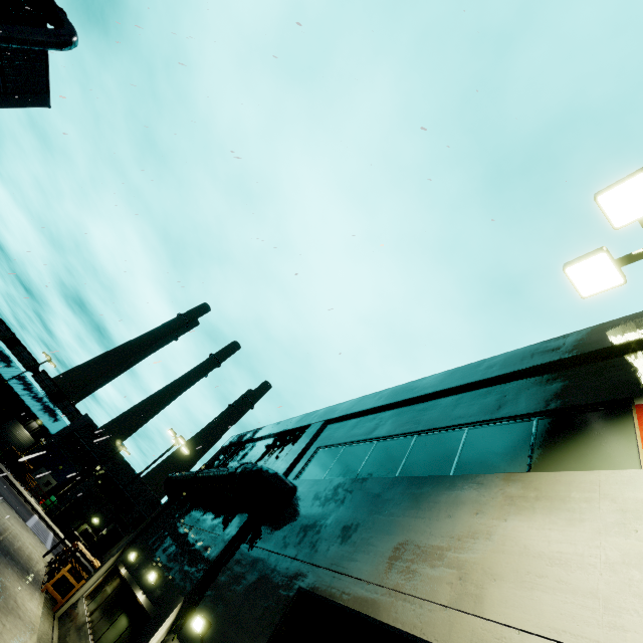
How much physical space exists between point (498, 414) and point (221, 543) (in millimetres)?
8767

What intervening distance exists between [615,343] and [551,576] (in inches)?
178

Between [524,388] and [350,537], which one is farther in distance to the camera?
[524,388]

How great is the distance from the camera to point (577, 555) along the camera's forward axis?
391 centimetres

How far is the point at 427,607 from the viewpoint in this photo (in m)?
4.52

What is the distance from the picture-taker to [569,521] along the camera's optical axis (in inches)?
169

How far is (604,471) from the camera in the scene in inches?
179

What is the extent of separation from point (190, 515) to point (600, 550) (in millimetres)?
15278

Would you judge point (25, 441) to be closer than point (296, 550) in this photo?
No

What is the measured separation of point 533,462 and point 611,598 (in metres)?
2.29

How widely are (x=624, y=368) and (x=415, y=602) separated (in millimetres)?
5400

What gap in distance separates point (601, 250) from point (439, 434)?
5057 millimetres

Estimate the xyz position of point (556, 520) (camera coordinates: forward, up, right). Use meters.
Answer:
(4.40, -2.73, 3.21)

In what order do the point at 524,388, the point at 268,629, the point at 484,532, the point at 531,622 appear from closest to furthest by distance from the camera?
the point at 531,622
the point at 484,532
the point at 268,629
the point at 524,388

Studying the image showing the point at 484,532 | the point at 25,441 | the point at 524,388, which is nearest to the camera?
the point at 484,532

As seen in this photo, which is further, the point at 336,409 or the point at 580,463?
the point at 336,409

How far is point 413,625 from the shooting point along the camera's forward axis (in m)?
4.43

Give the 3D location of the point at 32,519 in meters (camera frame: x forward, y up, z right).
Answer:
(29.41, -18.15, -26.42)

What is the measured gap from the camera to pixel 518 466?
5680 mm

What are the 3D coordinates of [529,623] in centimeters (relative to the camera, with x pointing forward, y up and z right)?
(365, -343, 237)

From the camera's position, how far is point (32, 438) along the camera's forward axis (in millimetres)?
50500

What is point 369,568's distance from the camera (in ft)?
18.8

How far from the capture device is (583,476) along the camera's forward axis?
467cm
